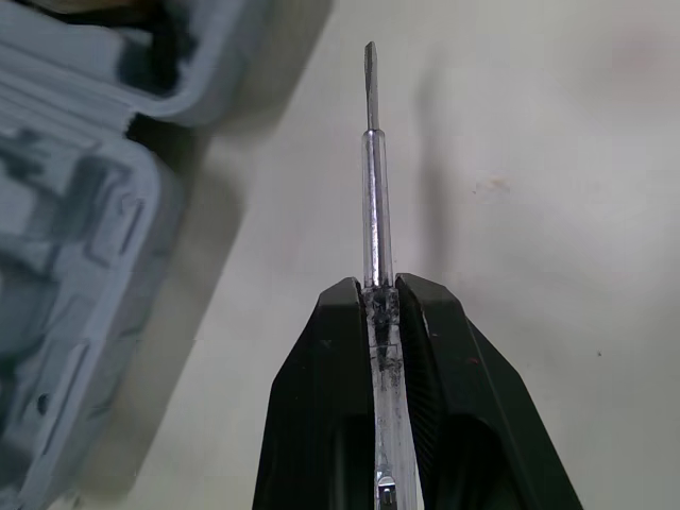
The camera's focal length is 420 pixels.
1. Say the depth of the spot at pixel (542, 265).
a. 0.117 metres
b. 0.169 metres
a. 0.117 metres
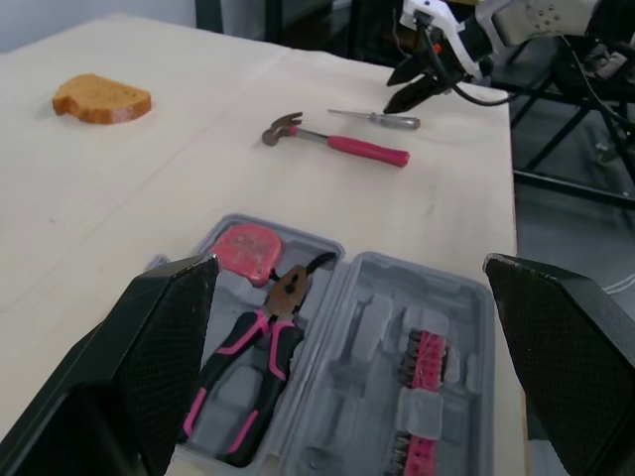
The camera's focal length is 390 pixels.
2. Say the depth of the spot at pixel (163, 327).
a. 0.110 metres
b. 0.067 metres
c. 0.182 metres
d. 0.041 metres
b. 0.067 metres
